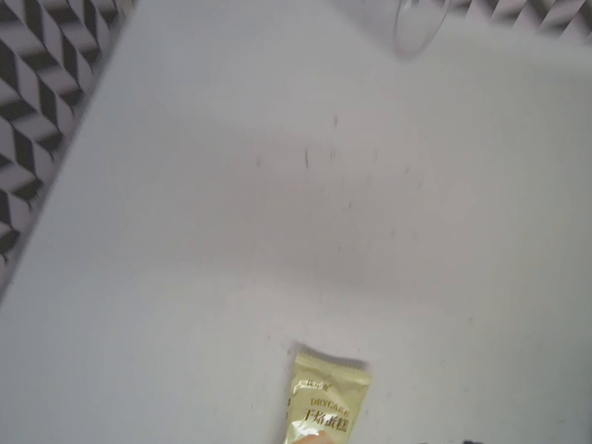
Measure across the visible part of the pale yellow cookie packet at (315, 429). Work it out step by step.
Physical size ≈ 4.8 cm
Opposite edges: (286, 422), (349, 438)
Size in pixels = √((349 - 286)² + (438 - 422)²) = 65 px
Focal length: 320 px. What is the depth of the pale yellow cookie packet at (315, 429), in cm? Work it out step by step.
Depth = focal length · physical size / size in pixels = 320 · 4.8 / 65 = 23.6 cm
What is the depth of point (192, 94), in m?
0.337
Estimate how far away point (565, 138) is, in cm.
31.3
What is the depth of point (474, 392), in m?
0.255
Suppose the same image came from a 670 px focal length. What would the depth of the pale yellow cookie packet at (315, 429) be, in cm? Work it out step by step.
Depth = focal length · physical size / size in pixels = 670 · 4.8 / 65 = 49.5 cm
